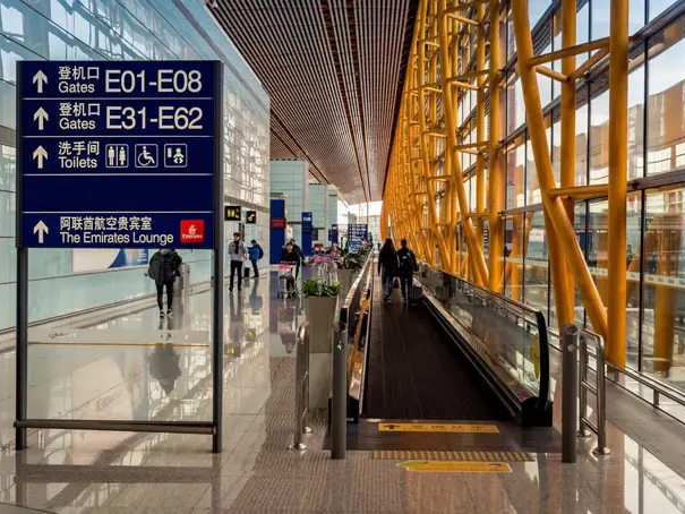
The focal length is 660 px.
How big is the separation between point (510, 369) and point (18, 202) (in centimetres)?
492

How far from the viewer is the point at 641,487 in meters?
4.29

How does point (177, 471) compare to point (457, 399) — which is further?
point (457, 399)

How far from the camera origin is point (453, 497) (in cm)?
407

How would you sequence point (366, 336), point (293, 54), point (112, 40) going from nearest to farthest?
point (366, 336), point (112, 40), point (293, 54)

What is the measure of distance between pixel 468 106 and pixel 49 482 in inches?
855

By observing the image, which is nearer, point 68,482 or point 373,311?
point 68,482

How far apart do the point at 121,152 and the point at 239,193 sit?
25.0 metres

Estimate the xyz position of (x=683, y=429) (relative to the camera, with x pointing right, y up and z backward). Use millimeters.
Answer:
(2980, -1510, -5846)

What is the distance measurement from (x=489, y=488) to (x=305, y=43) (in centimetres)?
2446

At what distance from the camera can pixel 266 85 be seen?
3485 centimetres

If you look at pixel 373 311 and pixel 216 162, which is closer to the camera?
pixel 216 162

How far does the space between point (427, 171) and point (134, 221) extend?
21309 millimetres

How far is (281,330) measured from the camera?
1197 cm

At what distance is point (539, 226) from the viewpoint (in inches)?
551

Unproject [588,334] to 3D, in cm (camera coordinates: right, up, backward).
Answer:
(202, -64, -550)

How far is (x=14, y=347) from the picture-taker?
991 centimetres

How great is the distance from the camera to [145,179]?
195 inches

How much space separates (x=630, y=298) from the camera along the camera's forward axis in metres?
9.62

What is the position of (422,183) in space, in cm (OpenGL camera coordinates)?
(378, 344, -3127)

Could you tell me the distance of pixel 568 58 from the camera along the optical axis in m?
9.82

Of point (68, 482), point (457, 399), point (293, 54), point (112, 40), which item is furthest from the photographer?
point (293, 54)

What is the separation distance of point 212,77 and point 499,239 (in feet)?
42.9
